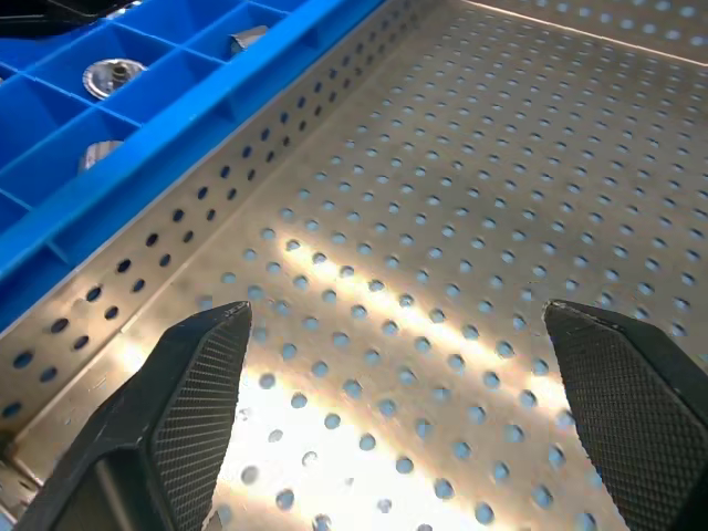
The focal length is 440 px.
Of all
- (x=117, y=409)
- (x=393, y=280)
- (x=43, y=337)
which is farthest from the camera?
(x=393, y=280)

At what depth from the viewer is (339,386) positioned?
7.33 inches

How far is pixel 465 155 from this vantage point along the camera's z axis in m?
0.26

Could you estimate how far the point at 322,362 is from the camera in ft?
0.63

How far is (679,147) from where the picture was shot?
26.9 centimetres

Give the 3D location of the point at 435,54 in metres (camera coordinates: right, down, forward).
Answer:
(0.065, -0.156, 0.323)

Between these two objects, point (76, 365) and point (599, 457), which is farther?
point (76, 365)

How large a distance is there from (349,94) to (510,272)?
0.16 metres

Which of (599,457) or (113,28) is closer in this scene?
(599,457)

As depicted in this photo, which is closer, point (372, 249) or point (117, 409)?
point (117, 409)

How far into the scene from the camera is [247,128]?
220mm

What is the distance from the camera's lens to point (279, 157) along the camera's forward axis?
25.2 centimetres

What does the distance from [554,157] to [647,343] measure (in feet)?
0.72

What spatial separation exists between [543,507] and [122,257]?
194 millimetres

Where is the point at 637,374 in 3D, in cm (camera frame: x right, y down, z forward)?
(4.7, 1.8, 7.0)

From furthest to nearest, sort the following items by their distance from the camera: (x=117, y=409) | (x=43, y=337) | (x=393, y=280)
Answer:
(x=393, y=280) → (x=43, y=337) → (x=117, y=409)

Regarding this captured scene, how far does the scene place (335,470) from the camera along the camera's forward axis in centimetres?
16.8

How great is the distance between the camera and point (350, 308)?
206 mm

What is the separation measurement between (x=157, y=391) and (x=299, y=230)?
172mm

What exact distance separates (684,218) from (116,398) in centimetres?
28.4

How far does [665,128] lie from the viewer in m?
0.28

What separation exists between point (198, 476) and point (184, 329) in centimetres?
2.5

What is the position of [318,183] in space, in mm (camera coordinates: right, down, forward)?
(-17, -47, 250)
